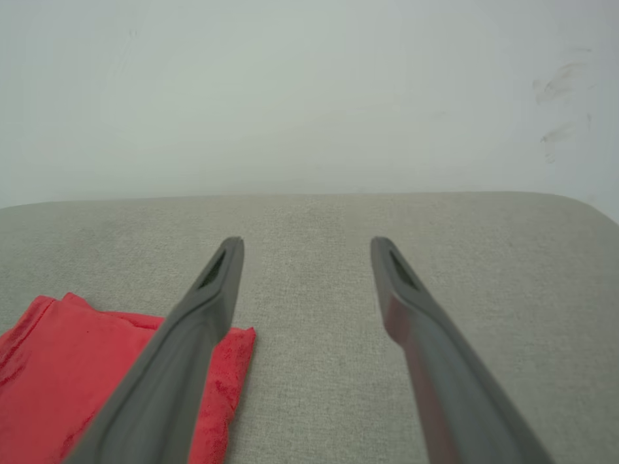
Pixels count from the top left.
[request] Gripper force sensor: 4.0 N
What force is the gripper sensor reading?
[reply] 4.0 N
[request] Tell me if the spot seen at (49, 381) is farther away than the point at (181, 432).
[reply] Yes
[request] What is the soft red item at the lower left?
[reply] A piece of red fabric
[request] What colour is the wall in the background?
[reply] Pale grey or off-white
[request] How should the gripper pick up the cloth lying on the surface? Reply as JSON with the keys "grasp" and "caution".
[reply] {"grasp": "pinch a raised fold or an edge of the cloth between the fingers", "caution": "lift slowly so the fabric does not slip, and avoid pressing hard into the surface"}
